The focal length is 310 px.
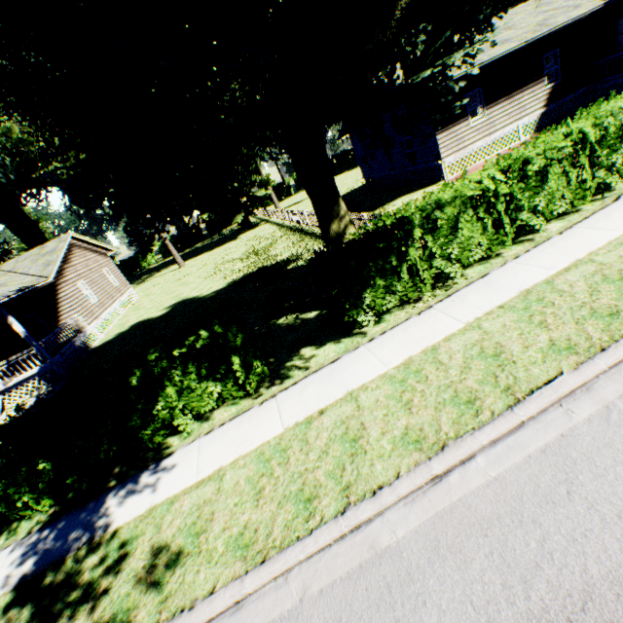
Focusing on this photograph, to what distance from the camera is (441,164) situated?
16969 mm

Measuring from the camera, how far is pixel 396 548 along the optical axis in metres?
3.48

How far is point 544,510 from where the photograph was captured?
321cm

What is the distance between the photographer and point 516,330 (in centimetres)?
536

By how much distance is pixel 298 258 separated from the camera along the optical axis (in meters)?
16.1

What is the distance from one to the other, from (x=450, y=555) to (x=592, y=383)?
2.93m

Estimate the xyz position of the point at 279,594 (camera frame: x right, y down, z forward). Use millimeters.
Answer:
(-364, 3252, 3582)

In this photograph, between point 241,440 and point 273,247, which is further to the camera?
point 273,247

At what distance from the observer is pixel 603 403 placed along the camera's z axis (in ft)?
12.7

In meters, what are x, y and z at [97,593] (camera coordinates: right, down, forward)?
(-3.04, 4.01, 4.44)

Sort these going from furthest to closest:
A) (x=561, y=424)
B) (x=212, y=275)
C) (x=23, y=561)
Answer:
(x=212, y=275) > (x=23, y=561) > (x=561, y=424)

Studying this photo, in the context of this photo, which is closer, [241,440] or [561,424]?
[561,424]

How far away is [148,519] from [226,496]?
4.97 feet

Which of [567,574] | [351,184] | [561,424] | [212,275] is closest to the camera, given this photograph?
[567,574]

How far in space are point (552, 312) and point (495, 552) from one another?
4007mm

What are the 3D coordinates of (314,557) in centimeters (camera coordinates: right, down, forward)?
(4, 297, 376)

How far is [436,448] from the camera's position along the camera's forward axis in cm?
416

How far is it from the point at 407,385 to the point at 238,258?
21.0 m

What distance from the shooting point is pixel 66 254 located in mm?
21266

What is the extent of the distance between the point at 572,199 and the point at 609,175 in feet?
2.92

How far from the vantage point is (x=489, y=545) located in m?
3.16

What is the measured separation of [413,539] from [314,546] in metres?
1.17

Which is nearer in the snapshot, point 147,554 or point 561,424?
point 561,424
